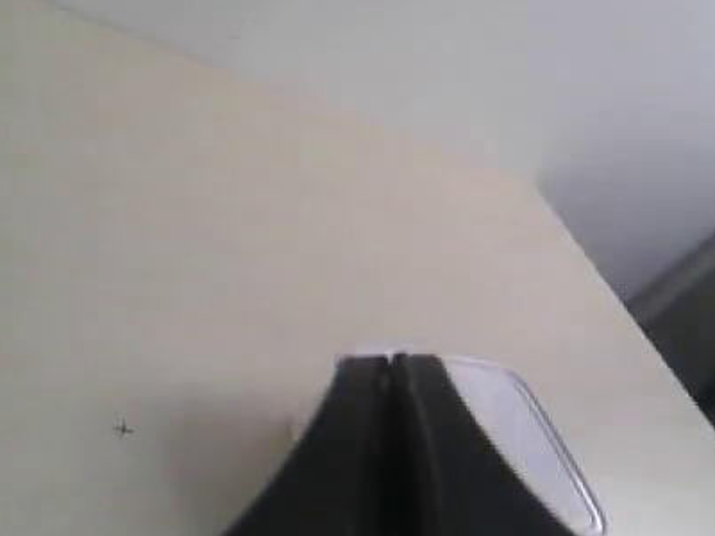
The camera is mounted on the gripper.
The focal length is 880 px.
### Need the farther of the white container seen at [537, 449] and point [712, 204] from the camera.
The farther one is point [712, 204].

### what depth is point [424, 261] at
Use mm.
It's 779 millimeters away.

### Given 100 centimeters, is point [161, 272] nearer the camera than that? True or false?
true

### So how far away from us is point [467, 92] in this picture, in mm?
The depth is 935 millimeters.

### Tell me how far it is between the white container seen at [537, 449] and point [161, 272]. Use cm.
My estimate is 24.8 centimeters.

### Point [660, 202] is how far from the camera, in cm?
Point [660, 202] sits about 127.9 centimeters away.

